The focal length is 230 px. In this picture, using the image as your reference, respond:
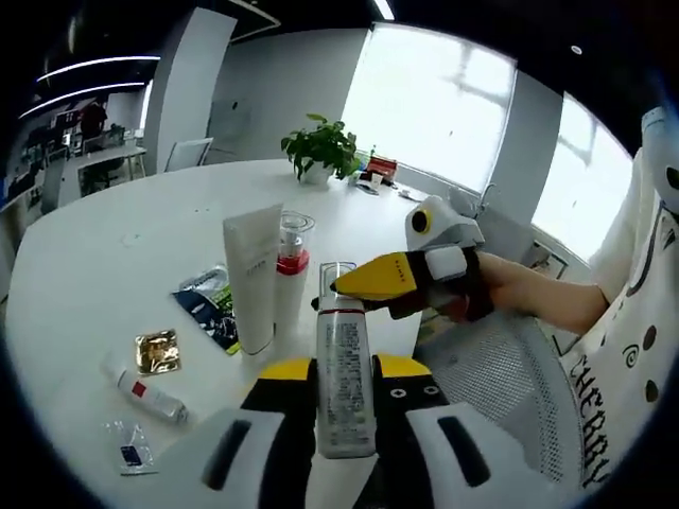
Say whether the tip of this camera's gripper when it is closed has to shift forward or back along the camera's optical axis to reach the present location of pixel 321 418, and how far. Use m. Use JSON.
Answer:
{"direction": "back", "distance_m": 0.044}

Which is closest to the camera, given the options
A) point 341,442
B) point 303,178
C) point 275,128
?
point 341,442

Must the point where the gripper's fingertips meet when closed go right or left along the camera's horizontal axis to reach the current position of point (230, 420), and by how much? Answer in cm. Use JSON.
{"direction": "left", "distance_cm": 3.4}

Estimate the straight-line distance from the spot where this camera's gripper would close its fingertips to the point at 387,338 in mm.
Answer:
224

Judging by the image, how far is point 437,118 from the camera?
1869 millimetres

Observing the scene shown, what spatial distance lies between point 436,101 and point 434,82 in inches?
9.34

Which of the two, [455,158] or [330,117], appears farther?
[330,117]

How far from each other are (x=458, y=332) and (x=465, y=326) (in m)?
0.012

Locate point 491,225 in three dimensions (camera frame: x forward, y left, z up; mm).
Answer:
(1667, -1312, 253)

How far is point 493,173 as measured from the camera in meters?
1.828

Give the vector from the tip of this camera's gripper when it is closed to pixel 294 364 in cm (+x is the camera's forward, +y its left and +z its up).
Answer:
(-2.8, 2.1, -0.2)

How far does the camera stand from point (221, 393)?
0.594ft

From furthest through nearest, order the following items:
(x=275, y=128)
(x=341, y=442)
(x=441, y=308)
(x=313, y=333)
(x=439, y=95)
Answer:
1. (x=275, y=128)
2. (x=439, y=95)
3. (x=313, y=333)
4. (x=441, y=308)
5. (x=341, y=442)

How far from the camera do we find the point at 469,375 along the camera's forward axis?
0.656ft

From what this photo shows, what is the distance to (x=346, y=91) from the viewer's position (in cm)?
204.7

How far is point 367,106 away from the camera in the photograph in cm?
207.6

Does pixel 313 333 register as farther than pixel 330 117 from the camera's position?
No

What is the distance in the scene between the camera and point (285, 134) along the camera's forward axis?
8.048ft

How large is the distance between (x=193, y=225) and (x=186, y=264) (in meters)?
0.163

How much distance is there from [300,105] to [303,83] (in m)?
0.314

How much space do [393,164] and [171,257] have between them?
1.602 m

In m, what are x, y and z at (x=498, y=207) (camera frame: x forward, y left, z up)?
(1.929, -1.633, 0.493)

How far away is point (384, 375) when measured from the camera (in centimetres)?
8.5

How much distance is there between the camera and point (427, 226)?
214 millimetres

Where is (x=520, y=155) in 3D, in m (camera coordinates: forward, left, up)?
(1.625, -1.845, 1.030)

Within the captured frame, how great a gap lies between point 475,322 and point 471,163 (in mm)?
2284

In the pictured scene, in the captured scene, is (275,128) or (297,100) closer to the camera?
(297,100)
